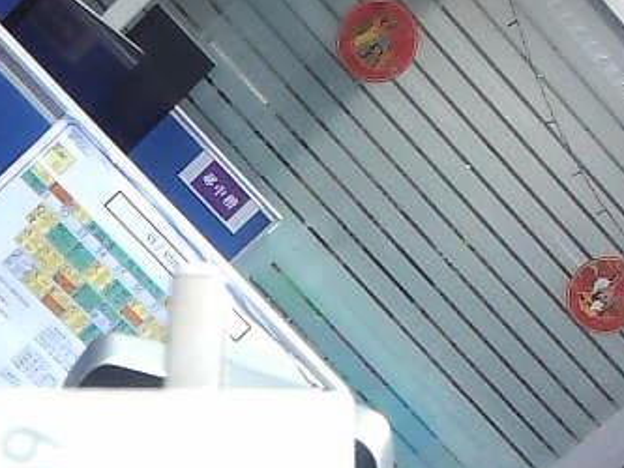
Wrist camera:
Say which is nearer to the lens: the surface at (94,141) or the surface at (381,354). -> the surface at (94,141)
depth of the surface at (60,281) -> 0.64 meters
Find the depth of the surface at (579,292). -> 1.92 meters
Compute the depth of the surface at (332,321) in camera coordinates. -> 1.90 meters
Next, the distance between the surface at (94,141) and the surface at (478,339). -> 1.43 meters
